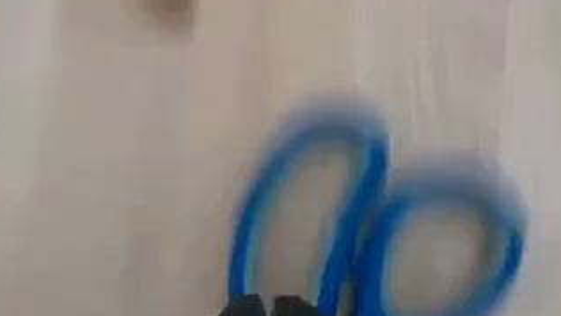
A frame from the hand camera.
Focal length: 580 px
The spot at pixel (451, 242) is at a depth of 17.4 centimeters.
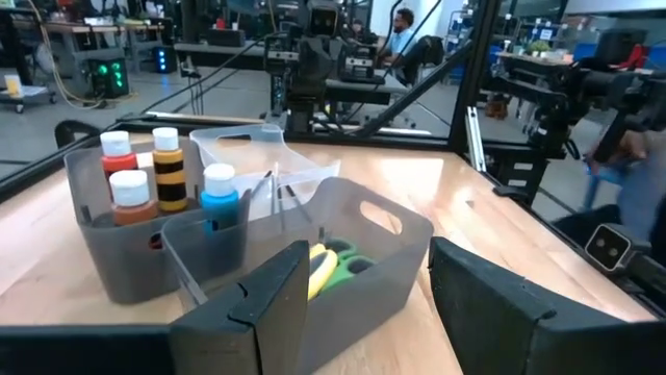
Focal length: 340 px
The spot at pixel (377, 277) is at a depth of 24.6 centimeters.
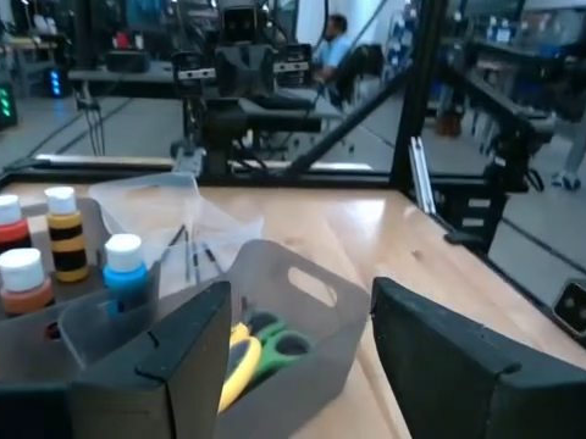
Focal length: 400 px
The spot at pixel (227, 189) is at a depth of 73.0 centimeters.
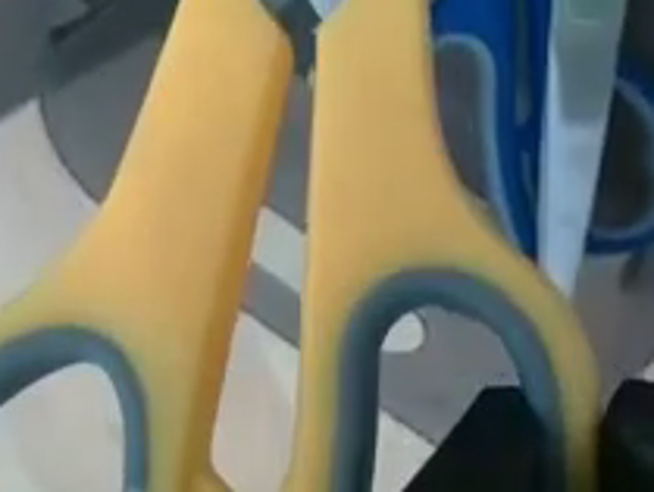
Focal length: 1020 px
The spot at pixel (51, 151) is at a depth of 34.6 centimeters.
